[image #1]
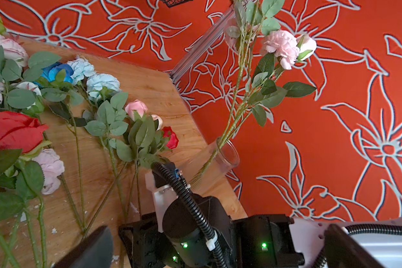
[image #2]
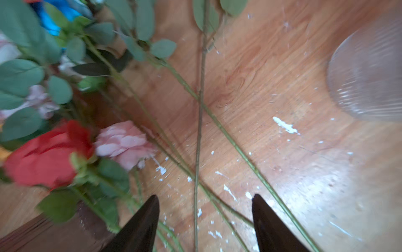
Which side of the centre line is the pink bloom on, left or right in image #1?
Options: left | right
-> right
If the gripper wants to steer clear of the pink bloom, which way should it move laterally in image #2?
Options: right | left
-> right
